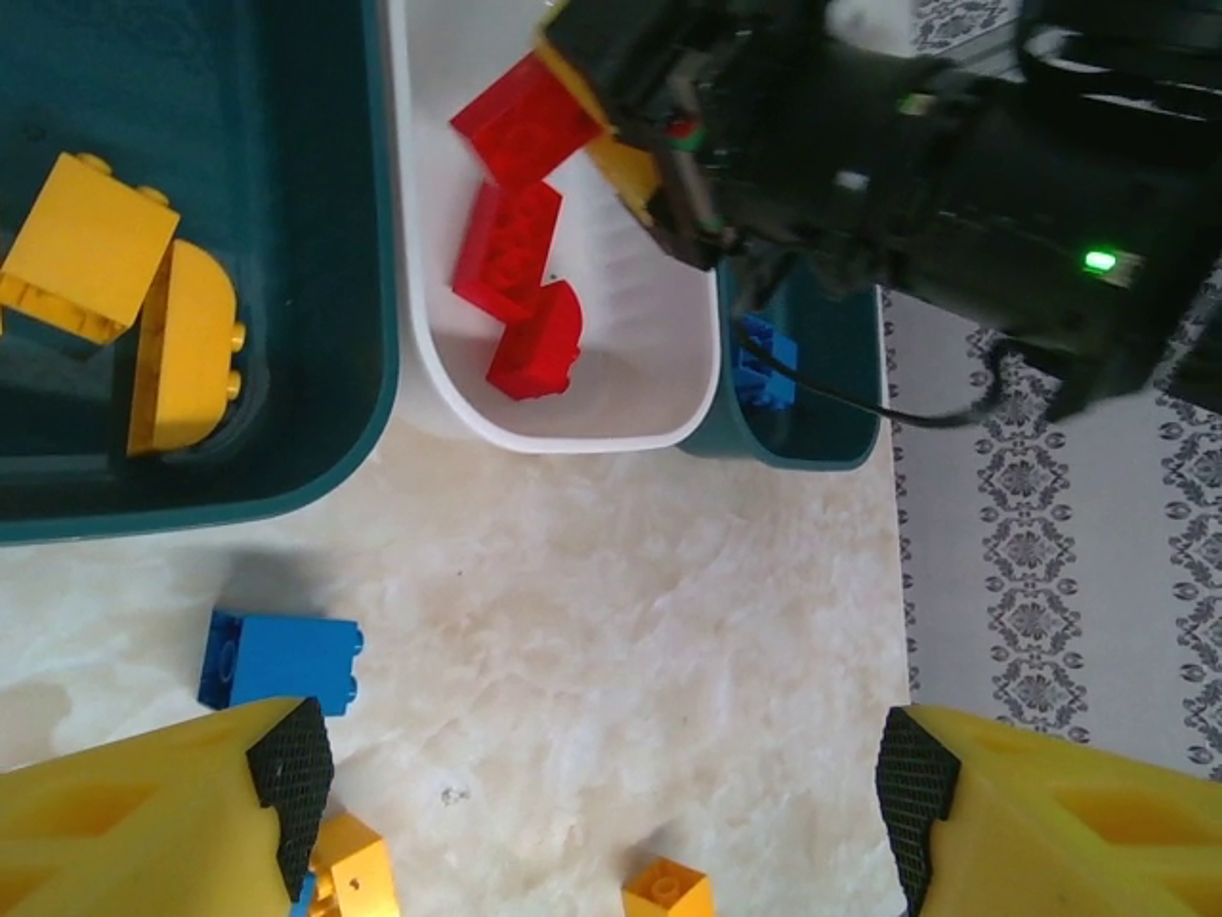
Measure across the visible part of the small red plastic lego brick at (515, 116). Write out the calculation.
Physical size ≈ 3.4 cm
Edge pixels: (491, 88), (557, 165)
Apparent size = sqrt((557 - 491)^2 + (165 - 88)^2) = 101 px
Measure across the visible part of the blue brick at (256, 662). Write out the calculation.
Physical size ≈ 4.9 cm
Edge pixels: (205, 659), (352, 670)
Apparent size = sqrt((352 - 205)^2 + (670 - 659)^2) = 147 px
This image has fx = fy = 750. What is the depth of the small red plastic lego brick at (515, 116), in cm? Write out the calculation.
Distance from the camera = focal length * physical size / apparent size = 750 * 3.4 / 101 = 25.2 cm
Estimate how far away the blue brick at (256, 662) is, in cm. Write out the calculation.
Distance from the camera = focal length * physical size / apparent size = 750 * 4.9 / 147 = 25.0 cm
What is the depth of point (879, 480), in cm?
60.3
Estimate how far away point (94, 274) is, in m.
0.206
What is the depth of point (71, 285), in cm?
20.2
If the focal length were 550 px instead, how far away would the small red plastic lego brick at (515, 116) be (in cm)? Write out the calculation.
Distance from the camera = focal length * physical size / apparent size = 550 * 3.4 / 101 = 18.5 cm
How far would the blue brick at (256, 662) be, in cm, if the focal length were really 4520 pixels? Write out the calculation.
Distance from the camera = focal length * physical size / apparent size = 4520 * 4.9 / 147 = 150.7 cm
